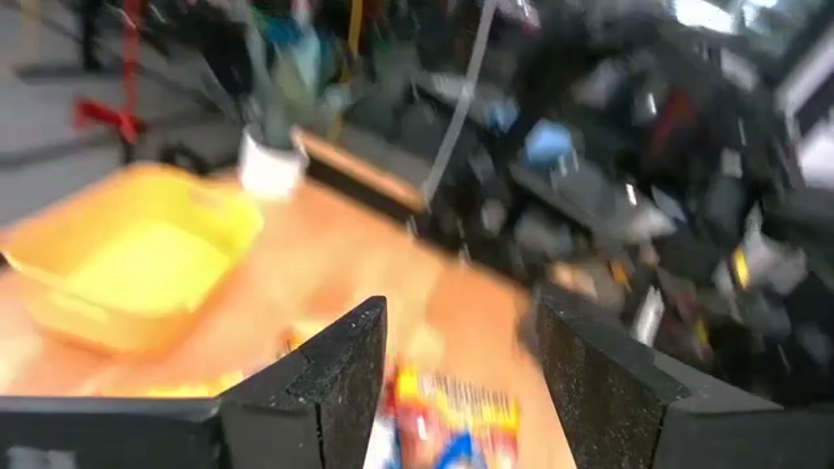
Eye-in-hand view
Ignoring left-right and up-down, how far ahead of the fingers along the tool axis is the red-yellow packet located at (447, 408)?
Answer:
211 mm.
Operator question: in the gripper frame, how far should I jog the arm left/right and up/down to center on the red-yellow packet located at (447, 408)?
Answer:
Right: 13 mm and down: 221 mm.
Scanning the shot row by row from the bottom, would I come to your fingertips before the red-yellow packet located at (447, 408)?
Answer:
No.
